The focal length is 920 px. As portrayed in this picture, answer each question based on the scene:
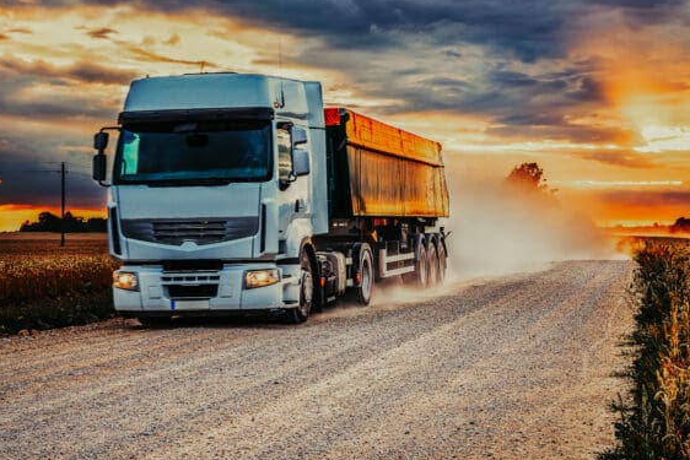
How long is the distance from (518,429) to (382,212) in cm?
1327

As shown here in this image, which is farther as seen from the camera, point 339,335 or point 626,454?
point 339,335

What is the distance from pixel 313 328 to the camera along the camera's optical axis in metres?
14.9

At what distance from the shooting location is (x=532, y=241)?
62.7 meters

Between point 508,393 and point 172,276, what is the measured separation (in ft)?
24.6

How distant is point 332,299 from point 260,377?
7.52 meters

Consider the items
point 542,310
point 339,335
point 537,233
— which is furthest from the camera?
point 537,233

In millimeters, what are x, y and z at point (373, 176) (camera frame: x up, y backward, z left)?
(1168, -19991, -627)

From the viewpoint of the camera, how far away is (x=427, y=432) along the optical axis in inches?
285

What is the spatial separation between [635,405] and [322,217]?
9795 millimetres

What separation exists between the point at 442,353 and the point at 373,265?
29.3 feet

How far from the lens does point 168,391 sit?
912 centimetres

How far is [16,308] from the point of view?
1772 cm

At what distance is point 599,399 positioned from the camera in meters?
8.52

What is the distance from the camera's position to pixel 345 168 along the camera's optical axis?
713 inches

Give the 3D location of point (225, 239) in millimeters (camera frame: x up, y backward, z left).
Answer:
(-158, -14733, 1896)

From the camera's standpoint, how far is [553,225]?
66877mm

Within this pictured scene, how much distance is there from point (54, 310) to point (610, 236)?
203 ft

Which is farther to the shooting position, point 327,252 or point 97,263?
point 97,263

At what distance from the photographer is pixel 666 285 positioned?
650 inches

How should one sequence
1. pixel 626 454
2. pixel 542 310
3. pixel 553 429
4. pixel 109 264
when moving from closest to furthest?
pixel 626 454 < pixel 553 429 < pixel 542 310 < pixel 109 264

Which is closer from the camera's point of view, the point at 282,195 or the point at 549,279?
the point at 282,195

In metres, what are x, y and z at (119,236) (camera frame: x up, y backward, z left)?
(-0.10, -14.97, 3.61)
